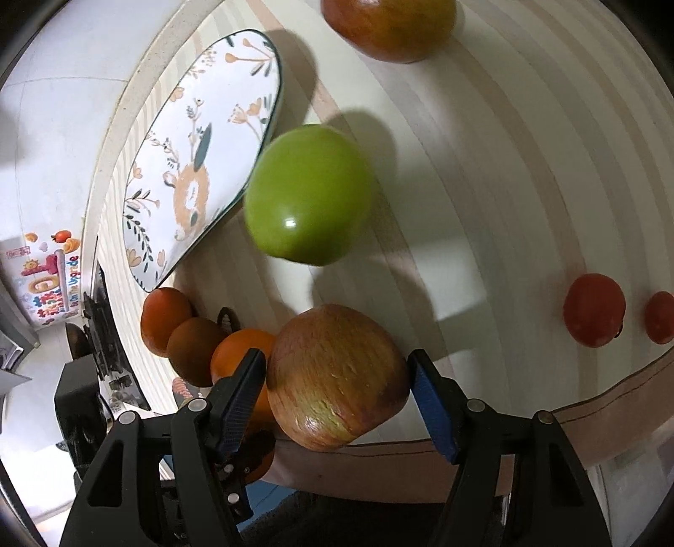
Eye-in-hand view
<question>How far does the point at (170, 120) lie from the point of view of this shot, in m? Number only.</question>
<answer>0.162</answer>
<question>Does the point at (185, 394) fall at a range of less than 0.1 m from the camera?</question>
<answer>no</answer>
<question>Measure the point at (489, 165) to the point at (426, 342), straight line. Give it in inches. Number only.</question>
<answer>3.4</answer>
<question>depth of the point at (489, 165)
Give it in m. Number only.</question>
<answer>0.087</answer>
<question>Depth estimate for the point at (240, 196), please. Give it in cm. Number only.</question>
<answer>14.2</answer>
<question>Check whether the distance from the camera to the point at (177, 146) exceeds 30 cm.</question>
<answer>no</answer>
